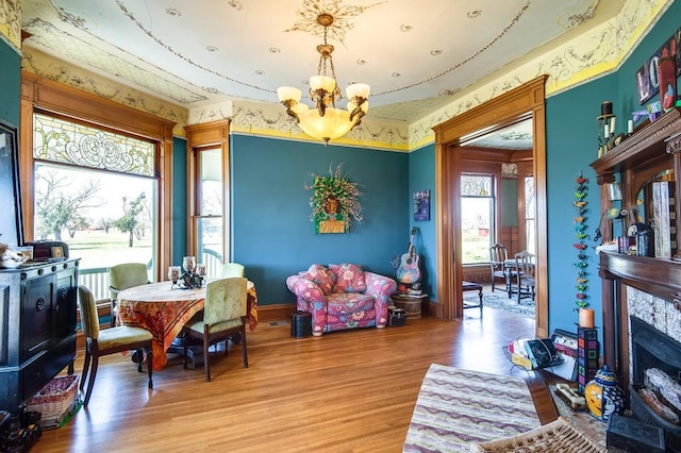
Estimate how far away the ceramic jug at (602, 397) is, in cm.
228.7
